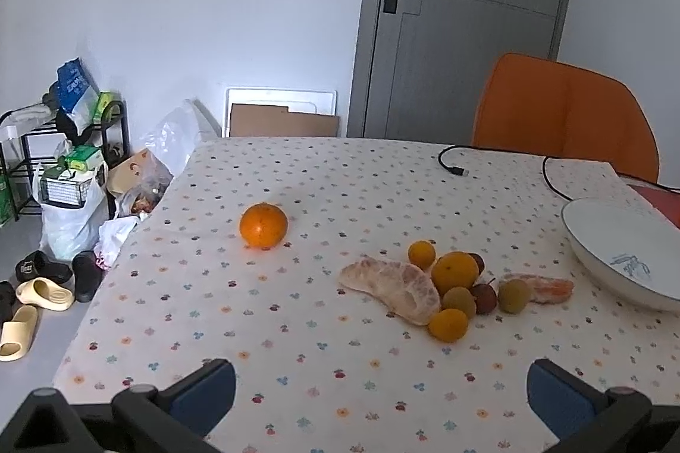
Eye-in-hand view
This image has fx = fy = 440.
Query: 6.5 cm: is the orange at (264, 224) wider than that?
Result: No.
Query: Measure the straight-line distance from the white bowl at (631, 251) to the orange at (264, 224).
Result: 41.2 cm.
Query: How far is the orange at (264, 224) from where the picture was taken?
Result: 37.6 cm.
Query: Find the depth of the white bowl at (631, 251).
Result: 47.4 cm.
